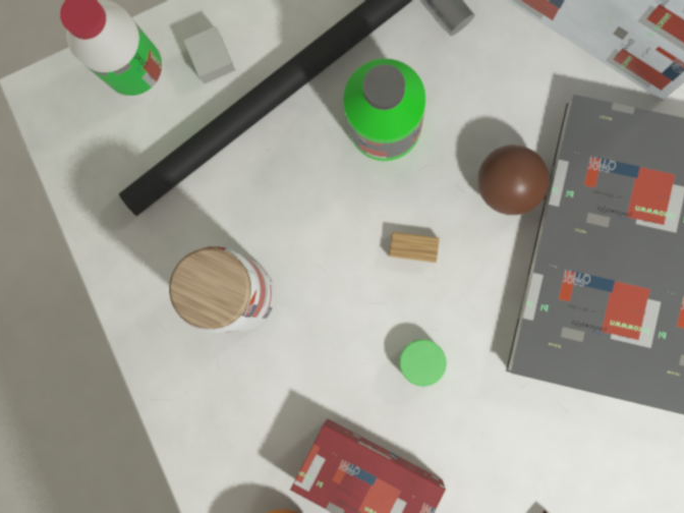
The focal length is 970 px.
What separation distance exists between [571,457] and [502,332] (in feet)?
0.377

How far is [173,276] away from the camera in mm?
679

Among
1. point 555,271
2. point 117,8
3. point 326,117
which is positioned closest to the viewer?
point 117,8

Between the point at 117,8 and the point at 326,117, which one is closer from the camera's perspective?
the point at 117,8

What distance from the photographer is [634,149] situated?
777 millimetres

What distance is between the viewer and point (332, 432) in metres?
0.753

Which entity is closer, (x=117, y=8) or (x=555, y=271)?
(x=117, y=8)

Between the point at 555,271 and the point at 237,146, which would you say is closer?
the point at 555,271

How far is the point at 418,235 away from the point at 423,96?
0.126m

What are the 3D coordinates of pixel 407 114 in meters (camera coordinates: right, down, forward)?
(0.048, -0.104, 0.712)

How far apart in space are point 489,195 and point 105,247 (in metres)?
0.326

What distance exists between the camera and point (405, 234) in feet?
2.614

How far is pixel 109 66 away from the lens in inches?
28.69

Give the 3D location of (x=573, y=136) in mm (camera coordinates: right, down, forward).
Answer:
(185, -96, 780)

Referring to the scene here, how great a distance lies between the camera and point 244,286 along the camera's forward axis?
67.6cm

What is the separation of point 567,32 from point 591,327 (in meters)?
0.242

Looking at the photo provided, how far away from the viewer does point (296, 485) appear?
0.752 metres

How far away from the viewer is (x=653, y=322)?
0.767 m

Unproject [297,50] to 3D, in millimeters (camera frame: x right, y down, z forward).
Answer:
(-38, -176, 828)

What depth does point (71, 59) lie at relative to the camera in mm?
838

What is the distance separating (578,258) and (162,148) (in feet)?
1.177

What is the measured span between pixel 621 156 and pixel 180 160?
0.357 m

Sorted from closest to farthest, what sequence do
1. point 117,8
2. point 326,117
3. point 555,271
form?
point 117,8 → point 555,271 → point 326,117
